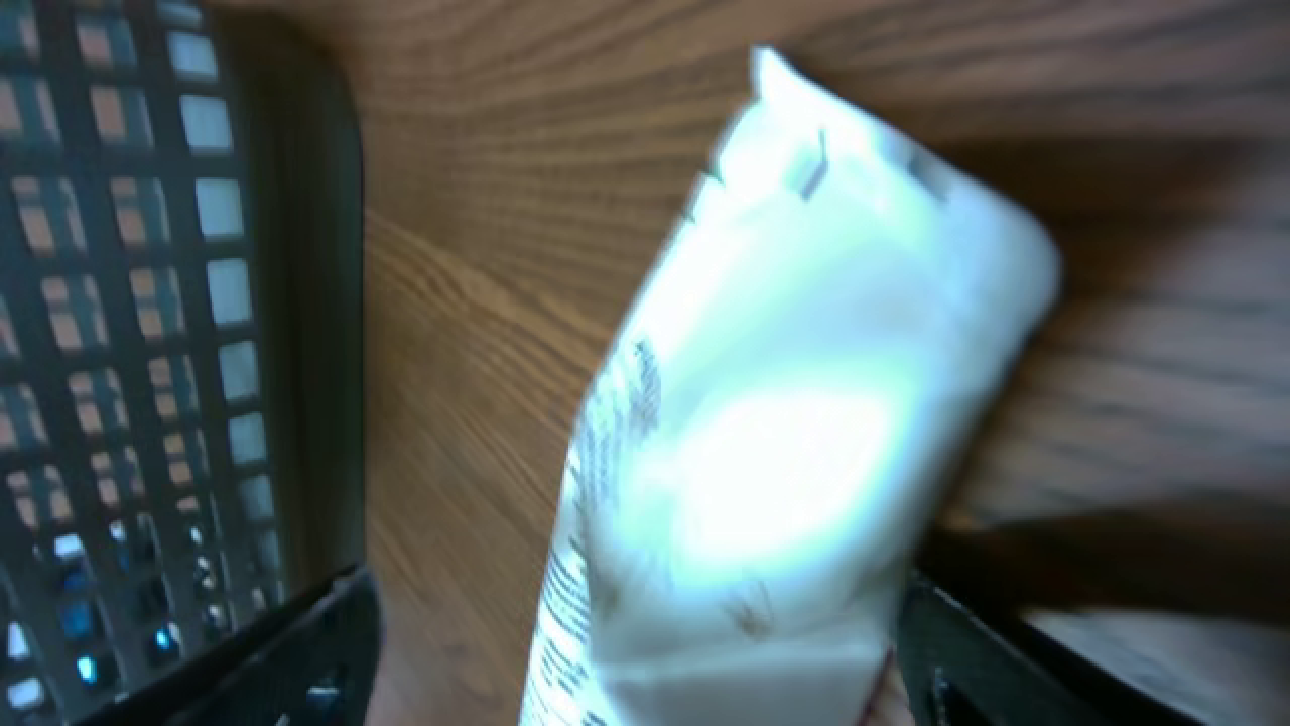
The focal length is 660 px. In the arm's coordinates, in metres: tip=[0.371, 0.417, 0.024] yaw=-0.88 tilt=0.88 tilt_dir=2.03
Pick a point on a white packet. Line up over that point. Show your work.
White packet: pixel (849, 291)
Going straight down, the gripper lands at: (701, 567)
Error right in the picture: about 0.016 m
Error up in the picture: about 0.045 m
Picture right, in the arm's axes = (cos(yaw), sin(yaw)) = (cos(-0.88), sin(-0.88)) = (0.637, -0.771)
Picture up, in the arm's axes = (-sin(yaw), cos(yaw)) = (0.771, 0.637)
Move = error right * picture right + error up * picture up = 0.016 * (0.637, -0.771) + 0.045 * (0.771, 0.637) = (0.045, 0.016) m
Target = tip + move = (0.371, 0.417) + (0.045, 0.016) = (0.416, 0.433) m
Length of the move = sqrt(0.045^2 + 0.016^2) = 0.048 m
Already lined up (within 0.02 m)? 0.048 >= 0.02, so no
